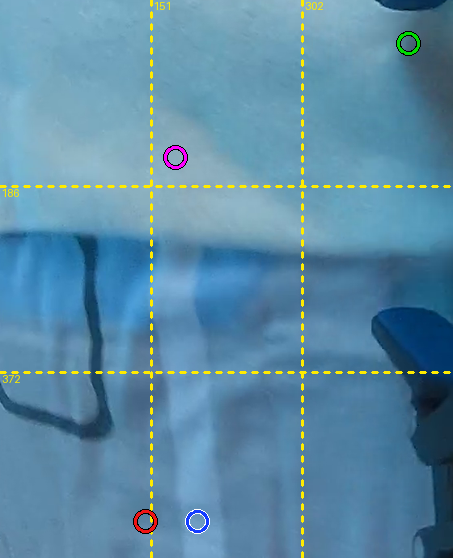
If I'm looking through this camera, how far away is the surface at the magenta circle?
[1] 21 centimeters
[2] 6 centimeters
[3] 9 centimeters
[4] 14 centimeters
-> [1] 21 centimeters
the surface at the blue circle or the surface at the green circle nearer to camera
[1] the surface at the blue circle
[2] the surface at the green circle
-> [2] the surface at the green circle
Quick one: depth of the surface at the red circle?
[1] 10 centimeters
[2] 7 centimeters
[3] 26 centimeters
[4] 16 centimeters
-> [3] 26 centimeters
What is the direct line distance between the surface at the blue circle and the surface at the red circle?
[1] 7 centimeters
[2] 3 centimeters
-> [2] 3 centimeters
